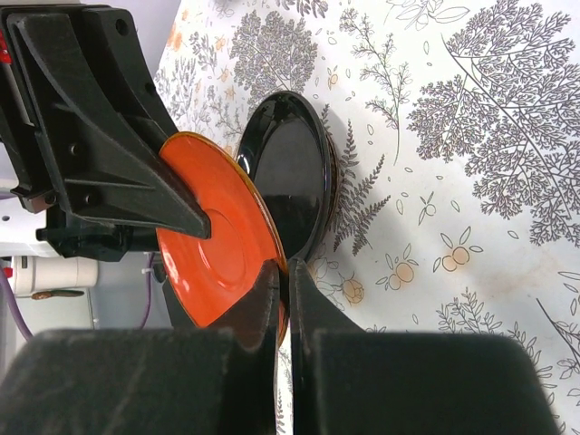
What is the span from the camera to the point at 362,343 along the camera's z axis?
3.3cm

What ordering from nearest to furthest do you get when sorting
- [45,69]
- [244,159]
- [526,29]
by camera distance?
[45,69]
[526,29]
[244,159]

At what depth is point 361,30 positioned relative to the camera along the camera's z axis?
257mm

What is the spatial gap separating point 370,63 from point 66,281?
806mm

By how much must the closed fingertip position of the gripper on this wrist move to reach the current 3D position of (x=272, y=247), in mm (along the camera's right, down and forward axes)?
(-6, -9, -9)

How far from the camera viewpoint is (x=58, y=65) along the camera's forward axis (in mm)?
153

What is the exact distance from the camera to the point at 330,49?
280mm

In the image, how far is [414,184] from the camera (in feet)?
0.718

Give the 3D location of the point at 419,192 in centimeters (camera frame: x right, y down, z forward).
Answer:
(7.8, -1.8, 21.6)

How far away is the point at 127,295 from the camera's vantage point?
0.647 m

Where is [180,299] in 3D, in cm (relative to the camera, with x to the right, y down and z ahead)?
(-6.6, 4.7, 21.4)

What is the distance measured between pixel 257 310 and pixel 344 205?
0.181 meters

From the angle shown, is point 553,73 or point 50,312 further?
point 50,312

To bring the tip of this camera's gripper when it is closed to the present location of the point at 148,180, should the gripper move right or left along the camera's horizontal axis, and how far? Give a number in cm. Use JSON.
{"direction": "left", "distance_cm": 7.0}

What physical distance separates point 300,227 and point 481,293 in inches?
5.10

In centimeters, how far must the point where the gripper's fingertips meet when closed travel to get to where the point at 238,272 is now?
4.2

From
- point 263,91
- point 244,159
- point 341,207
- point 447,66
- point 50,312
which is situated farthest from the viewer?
point 50,312

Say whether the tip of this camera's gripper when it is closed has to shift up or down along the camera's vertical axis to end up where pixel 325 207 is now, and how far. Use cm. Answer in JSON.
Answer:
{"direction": "up", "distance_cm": 2.8}

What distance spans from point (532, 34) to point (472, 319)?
14.7 centimetres

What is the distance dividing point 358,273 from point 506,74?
14.5 cm

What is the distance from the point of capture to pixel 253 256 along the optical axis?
0.539 feet

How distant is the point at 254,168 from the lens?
32.2 cm

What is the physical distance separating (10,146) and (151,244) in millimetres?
294

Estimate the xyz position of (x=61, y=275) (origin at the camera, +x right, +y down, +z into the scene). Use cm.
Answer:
(-50.3, 11.8, 77.5)

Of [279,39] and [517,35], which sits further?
[279,39]

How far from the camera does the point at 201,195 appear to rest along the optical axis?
7.01 inches

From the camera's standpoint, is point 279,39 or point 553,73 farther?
point 279,39
